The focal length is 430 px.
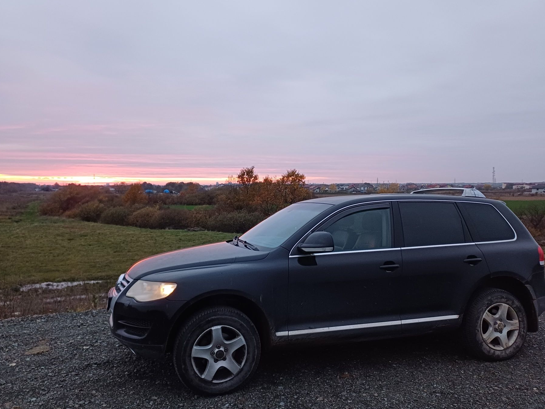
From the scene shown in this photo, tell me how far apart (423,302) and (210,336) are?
2143mm

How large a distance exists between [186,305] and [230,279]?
430mm

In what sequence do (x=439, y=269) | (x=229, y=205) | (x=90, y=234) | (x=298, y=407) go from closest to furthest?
1. (x=298, y=407)
2. (x=439, y=269)
3. (x=90, y=234)
4. (x=229, y=205)

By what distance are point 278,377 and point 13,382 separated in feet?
8.27

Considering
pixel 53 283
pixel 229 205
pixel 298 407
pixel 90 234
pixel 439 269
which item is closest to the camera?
pixel 298 407

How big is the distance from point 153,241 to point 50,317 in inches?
1333

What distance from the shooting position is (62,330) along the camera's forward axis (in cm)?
578

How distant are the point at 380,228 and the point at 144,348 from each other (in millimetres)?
2543

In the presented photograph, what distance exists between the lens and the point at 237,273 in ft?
12.6

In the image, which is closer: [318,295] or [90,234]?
[318,295]

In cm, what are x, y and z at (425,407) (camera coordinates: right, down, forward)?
(125, 165, 350)

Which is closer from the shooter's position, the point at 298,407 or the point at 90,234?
the point at 298,407

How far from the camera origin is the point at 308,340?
3960 mm

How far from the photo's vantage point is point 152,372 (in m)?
4.27

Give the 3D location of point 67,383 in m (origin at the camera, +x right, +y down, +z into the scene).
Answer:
(-1.92, 1.68, 3.99)

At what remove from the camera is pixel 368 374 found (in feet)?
13.7

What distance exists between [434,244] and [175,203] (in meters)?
64.3

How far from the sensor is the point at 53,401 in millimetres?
3609

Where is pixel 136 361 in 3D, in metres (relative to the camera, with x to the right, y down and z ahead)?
(-1.45, 1.68, 4.55)

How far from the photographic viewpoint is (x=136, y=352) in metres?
3.74

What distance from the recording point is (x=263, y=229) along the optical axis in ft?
16.2

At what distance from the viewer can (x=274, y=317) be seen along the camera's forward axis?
12.7 ft
